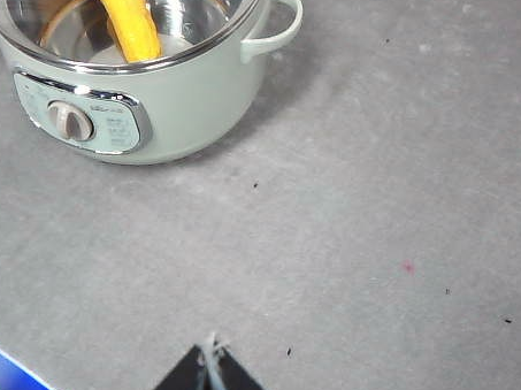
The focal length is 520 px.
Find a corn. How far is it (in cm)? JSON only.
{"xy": [129, 21], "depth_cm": 47.0}
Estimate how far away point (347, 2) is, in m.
0.597
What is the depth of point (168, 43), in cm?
54.3
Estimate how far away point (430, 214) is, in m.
0.482
